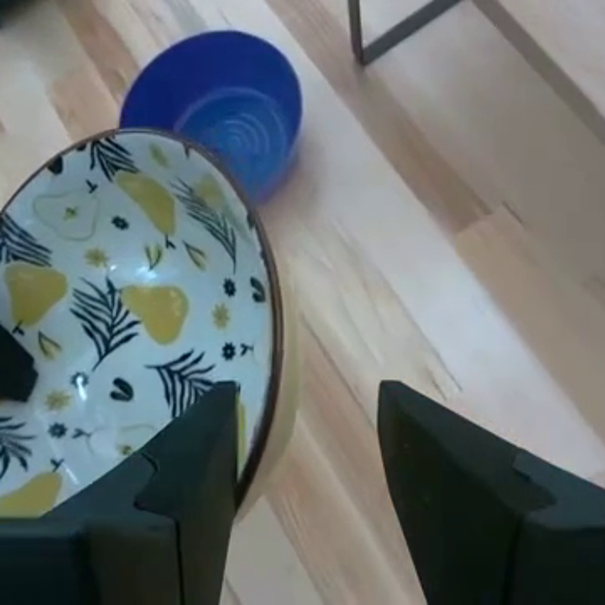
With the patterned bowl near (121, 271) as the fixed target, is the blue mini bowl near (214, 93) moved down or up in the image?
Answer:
Down.
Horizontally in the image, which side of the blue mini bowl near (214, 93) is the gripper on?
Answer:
Right.
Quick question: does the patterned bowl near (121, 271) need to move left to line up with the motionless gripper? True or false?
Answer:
False.
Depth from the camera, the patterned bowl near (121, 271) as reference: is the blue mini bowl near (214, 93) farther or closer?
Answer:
Farther.
